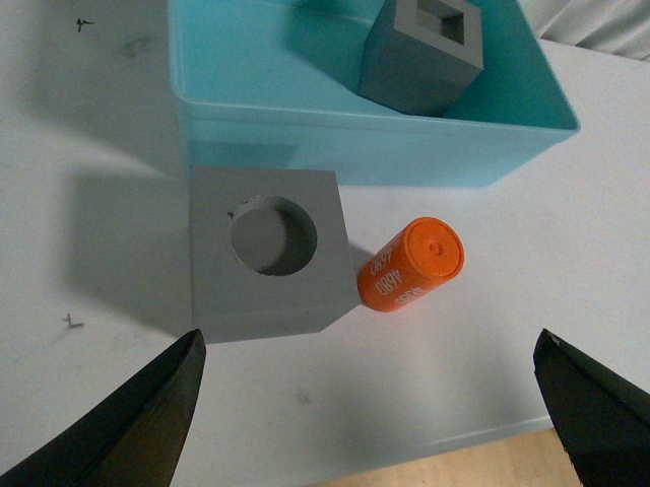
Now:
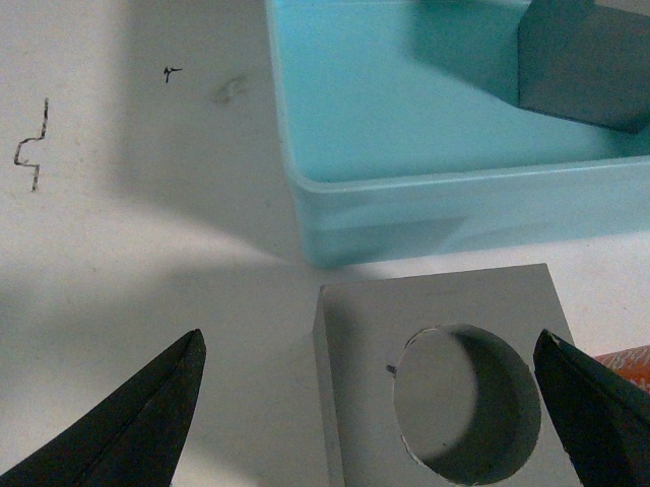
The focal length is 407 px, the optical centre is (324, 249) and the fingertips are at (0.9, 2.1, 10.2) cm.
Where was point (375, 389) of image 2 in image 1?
[218, 224]
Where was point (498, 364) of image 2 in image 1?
[300, 226]
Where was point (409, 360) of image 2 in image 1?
[246, 219]
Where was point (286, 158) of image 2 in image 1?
[172, 81]
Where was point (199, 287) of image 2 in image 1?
[100, 188]
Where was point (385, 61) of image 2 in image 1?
[263, 43]
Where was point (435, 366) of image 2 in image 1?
[261, 225]
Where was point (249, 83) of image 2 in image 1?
[152, 45]
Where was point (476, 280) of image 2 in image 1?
[290, 174]
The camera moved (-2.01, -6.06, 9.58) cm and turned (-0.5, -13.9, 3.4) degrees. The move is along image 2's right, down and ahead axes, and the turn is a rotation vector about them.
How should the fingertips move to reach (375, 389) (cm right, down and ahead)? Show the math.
Same point in image 1: (218, 224)
Lens distortion: small
With the camera's turn undone = (218, 224) rotated by (0.5, 13.9, -3.4) degrees = (318, 225)
Shift in y = 225 - 389 = -164 px
Pixels from centre = 225 - 249 = -24 px
Depth = (focal length * move down - pixels from centre * move ahead) / shift = (407 * (-6.06) - (-24) * 9.58) / (-164) = (-2466.42 - (-229.92)) / (-164) = -2236.5 / (-164) = 13.6 cm
Right of the camera = (x - centre x) * depth / focal length = (375 - 324) * 13.6 / 407 = 1.7 cm
Down from the camera = (y - centre y) * depth / focal length = (389 - 249) * 13.6 / 407 = 4.7 cm
From the fingertips = (right, down, depth) - fingertips = (1.7, 4.7, 13.6) - (0.9, 2.1, 10.2) = (0.8, 2.6, 3.4) cm
Between the fingers? no
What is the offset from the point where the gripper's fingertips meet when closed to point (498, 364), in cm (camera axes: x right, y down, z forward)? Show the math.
Same point in image 1: (300, 226)
Lens distortion: small
With the camera's turn undone = (300, 226) rotated by (0.5, 13.9, -3.4) degrees = (398, 221)
Shift in y = 221 - 364 = -143 px
Pixels from centre = 221 - 249 = -28 px
Depth = (focal length * move down - pixels from centre * move ahead) / shift = (407 * (-6.06) - (-28) * 9.58) / (-143) = (-2466.42 - (-268.24)) / (-143) = -2198.18 / (-143) = 15.4 cm
Right of the camera = (x - centre x) * depth / focal length = (498 - 324) * 15.4 / 407 = 6.6 cm
Down from the camera = (y - centre y) * depth / focal length = (364 - 249) * 15.4 / 407 = 4.4 cm
From the fingertips = (right, down, depth) - fingertips = (6.6, 4.4, 15.4) - (0.9, 2.1, 10.2) = (5.7, 2.3, 5.2) cm
Between the fingers? no
